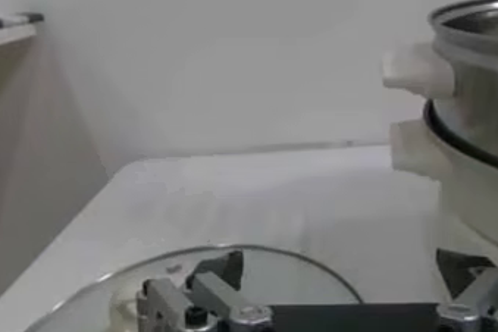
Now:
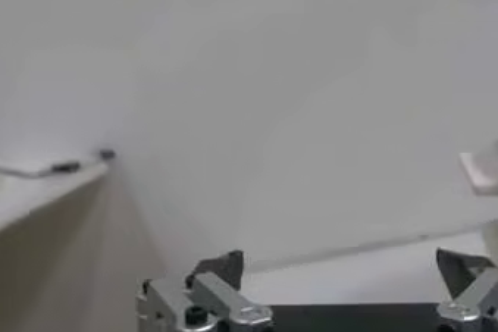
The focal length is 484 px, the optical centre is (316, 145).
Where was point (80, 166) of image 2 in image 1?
[3, 24]
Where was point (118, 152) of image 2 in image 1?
[46, 17]
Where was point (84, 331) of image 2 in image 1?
[0, 195]
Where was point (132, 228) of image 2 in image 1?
[57, 98]
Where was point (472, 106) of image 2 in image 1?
[412, 22]
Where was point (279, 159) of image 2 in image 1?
[216, 47]
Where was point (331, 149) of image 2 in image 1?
[269, 44]
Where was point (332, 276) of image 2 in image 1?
[254, 168]
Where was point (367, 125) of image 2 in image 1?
[309, 26]
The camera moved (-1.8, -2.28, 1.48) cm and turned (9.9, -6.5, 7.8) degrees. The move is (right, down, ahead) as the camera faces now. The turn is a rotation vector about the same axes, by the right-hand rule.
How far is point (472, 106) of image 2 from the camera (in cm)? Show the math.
Match in image 1: (412, 22)
Lens distortion: small
With the camera's turn undone = (412, 22) rotated by (-9.9, 6.5, -7.8) degrees = (455, 90)
Parallax in x = 455 - 472 = -17 px
Pixels from centre = 455 - 316 = 139 px
Depth = (focal length × move right - pixels from centre × move ahead) / parallax = (484 × (-1.8) - 139 × 1.48) / (-17) = (-871.2 - 205.72) / (-17) = -1076.92 / (-17) = 63.3 cm
